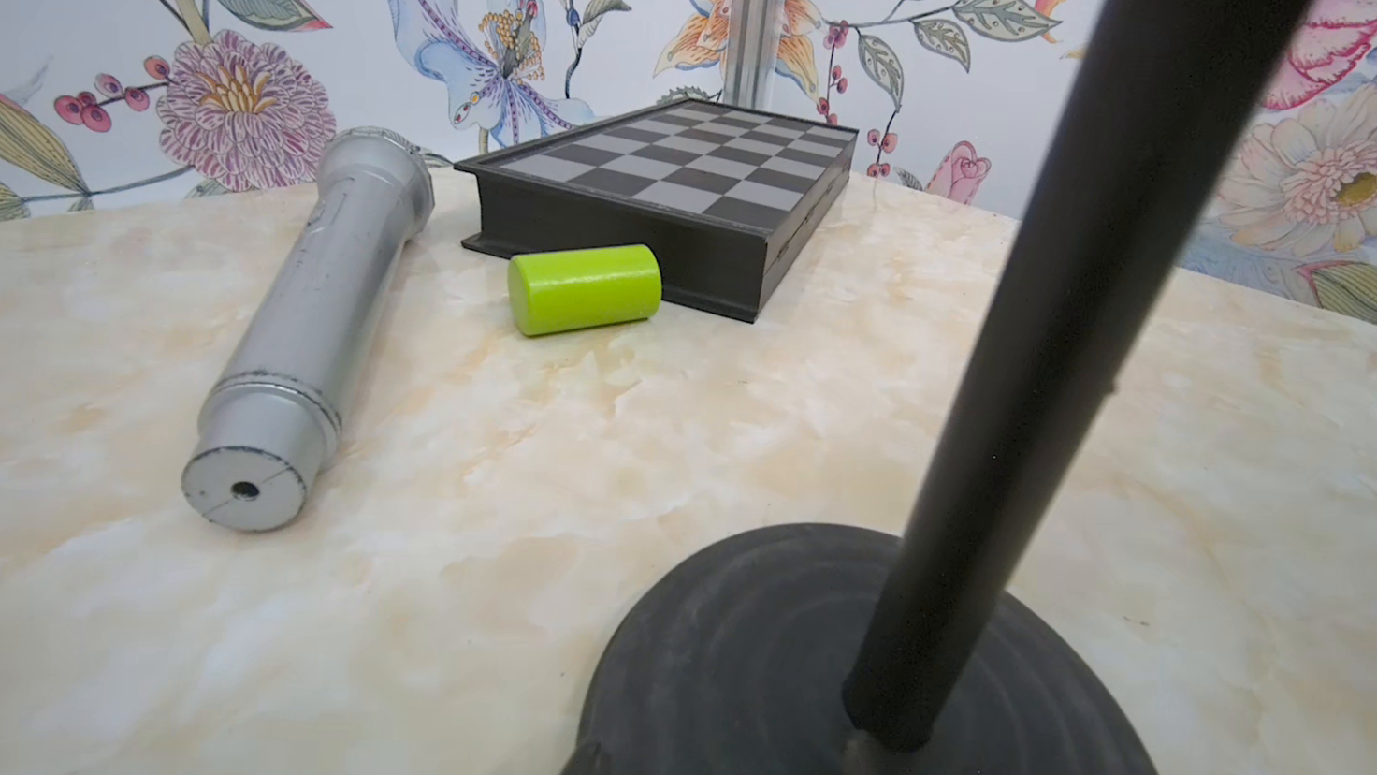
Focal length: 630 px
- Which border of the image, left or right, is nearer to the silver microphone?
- Left.
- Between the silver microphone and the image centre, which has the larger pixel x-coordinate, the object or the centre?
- The centre.
